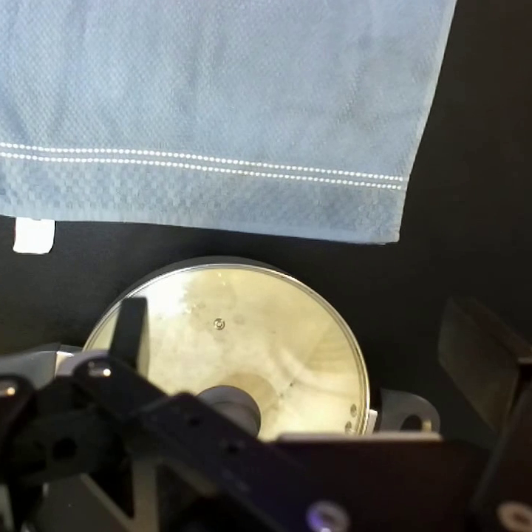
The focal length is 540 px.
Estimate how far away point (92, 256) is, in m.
0.53
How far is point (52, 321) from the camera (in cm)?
54.7
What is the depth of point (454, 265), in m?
0.55
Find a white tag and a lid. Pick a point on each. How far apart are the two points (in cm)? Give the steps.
White tag: at (33, 235), depth ≈ 52.4 cm
Lid: at (281, 355), depth ≈ 48.7 cm
Offset across the image ≈ 25.9 cm
Depth offset = 52.4 − 48.7 = 3.7 cm
Straight-line distance = √(offset across the image² + depth offset²) = √(25.9² + 3.7²) = 26.2 cm
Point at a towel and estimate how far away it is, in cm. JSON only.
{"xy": [193, 104], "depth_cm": 50.1}
